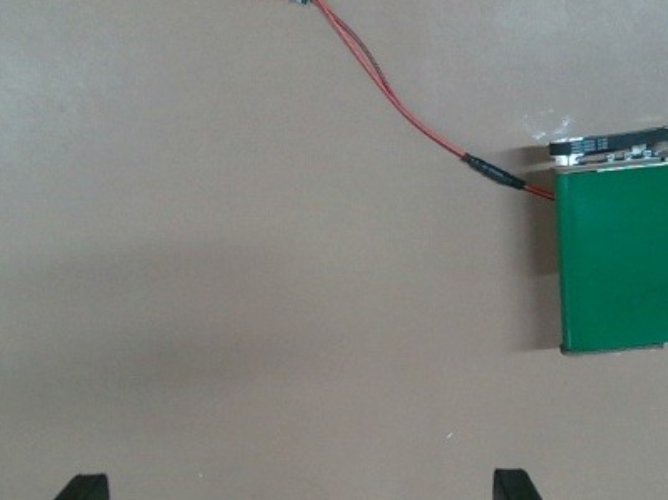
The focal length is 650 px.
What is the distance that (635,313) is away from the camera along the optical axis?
520mm

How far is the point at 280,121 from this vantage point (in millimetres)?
571

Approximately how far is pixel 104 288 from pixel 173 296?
0.213ft

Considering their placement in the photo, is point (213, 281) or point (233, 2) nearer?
point (233, 2)

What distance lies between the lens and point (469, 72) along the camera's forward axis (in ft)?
1.824

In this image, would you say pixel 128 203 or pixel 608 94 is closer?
pixel 608 94

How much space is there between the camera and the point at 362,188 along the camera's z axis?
0.581 meters

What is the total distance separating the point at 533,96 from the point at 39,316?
498 millimetres

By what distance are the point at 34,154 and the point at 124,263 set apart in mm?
126

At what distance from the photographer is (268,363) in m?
0.620

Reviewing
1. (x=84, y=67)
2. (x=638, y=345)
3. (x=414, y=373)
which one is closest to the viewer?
(x=638, y=345)

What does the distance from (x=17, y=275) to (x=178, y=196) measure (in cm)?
17.3

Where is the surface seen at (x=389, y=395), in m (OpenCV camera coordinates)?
(0.053, 0.139, 0.622)

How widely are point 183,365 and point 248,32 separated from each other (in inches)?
12.32

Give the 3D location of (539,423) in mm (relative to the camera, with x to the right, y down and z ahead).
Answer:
(198, 168, 622)

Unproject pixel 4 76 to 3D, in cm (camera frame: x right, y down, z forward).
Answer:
(-29.1, -15.4, 57.3)

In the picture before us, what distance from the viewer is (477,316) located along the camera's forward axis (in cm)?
60.2

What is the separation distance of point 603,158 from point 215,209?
1.096 ft

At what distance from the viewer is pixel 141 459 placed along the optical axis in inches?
25.46

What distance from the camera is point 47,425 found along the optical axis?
0.643 meters

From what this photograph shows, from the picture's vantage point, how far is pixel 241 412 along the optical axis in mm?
632

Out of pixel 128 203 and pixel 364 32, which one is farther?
pixel 128 203

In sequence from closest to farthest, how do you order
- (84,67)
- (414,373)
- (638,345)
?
(638,345) < (84,67) < (414,373)
